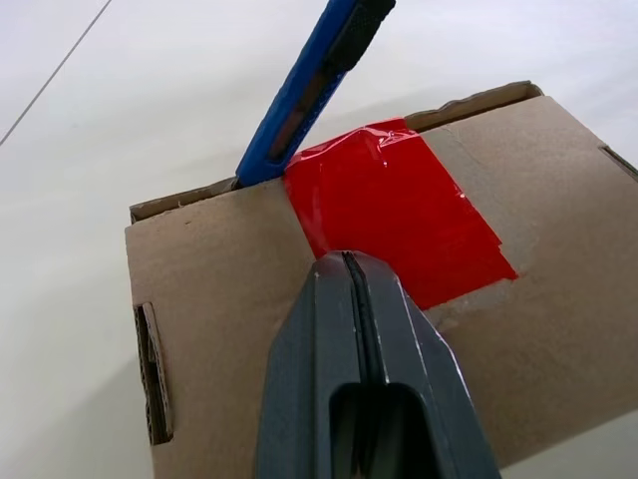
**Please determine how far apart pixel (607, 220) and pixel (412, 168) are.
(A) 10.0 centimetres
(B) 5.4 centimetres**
B

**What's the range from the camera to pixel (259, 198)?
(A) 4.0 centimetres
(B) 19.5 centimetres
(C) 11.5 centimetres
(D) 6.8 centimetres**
C

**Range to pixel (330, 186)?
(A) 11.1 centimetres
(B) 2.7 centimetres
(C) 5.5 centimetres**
A

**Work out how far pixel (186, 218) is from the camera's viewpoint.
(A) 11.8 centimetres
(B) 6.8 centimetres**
A

